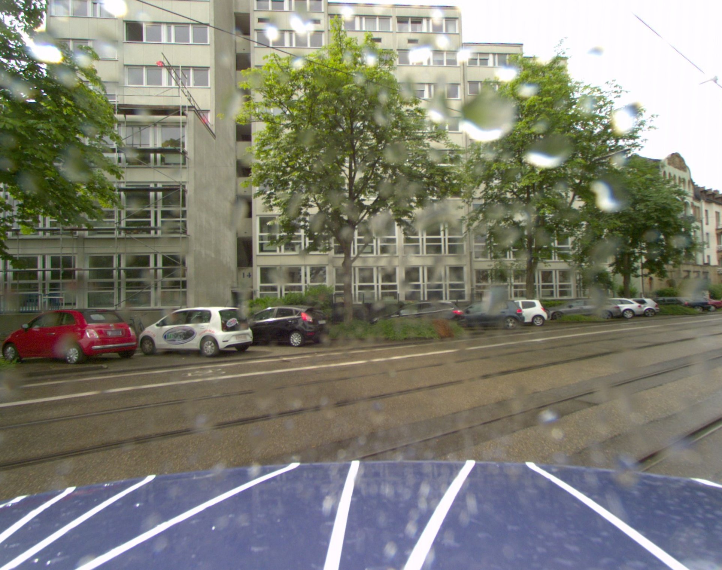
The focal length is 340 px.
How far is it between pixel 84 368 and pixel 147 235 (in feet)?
37.8

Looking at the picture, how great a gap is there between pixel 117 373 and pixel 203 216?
1240 cm

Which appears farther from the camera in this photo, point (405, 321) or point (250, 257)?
point (250, 257)

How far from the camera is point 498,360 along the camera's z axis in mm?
8852

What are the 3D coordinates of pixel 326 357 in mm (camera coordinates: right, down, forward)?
(-1054, 2183, 10173)

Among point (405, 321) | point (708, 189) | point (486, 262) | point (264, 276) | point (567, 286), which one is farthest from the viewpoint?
point (708, 189)

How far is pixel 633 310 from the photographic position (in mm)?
23587

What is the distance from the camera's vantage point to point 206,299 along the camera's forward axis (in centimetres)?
1900

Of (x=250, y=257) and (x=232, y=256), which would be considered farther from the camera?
(x=250, y=257)

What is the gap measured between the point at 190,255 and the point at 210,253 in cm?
246

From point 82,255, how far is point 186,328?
11.8 metres

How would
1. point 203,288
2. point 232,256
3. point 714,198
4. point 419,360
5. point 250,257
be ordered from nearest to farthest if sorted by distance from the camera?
1. point 419,360
2. point 203,288
3. point 232,256
4. point 250,257
5. point 714,198

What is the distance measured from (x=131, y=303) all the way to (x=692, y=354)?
22.4 meters

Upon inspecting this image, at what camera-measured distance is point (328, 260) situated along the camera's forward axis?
25.0 metres

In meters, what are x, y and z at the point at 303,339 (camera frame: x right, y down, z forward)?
(-1.98, 1.87, 11.51)

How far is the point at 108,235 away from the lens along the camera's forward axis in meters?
17.6

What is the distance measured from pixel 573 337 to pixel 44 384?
55.4 ft

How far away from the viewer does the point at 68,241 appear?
1708 centimetres

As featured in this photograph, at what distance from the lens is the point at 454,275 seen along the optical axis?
30.4 m

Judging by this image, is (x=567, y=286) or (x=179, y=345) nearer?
(x=179, y=345)

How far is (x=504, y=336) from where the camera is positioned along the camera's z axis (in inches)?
591

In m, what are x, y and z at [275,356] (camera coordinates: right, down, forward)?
(-2.66, 2.22, 10.44)

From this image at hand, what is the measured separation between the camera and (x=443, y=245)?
2754cm
